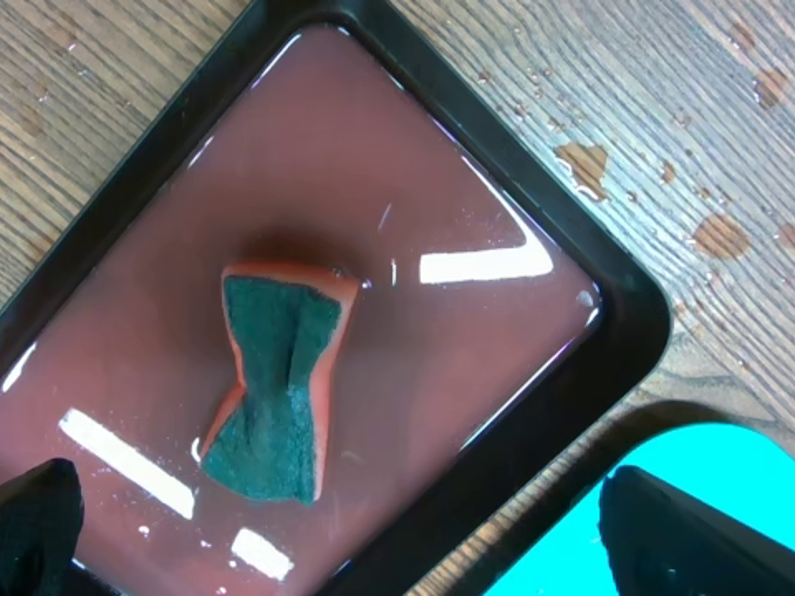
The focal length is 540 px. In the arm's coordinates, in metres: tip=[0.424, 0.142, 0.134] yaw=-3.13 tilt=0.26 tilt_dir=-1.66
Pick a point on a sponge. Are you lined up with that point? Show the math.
Sponge: pixel (279, 384)
Going straight down, the gripper lands at: (332, 334)
Offset right in the picture ~ -0.020 m
Offset up in the picture ~ -0.020 m
Picture right, in the arm's axes = (cos(yaw), sin(yaw)) = (cos(-3.13), sin(-3.13)) = (-1.000, -0.012)
Picture up, in the arm's axes = (-sin(yaw), cos(yaw)) = (0.012, -1.000)
Move = offset right * picture right + offset up * picture up = -0.020 * (-1.000, -0.012) + (-0.020) * (0.012, -1.000) = (0.020, 0.020) m
New position = tip + move = (0.424, 0.142) + (0.020, 0.020) = (0.444, 0.162) m
Length of the move = sqrt(0.020**2 + 0.020**2) = 0.028 m
Lined up (within 0.02 m)? 0.028 >= 0.02, so no
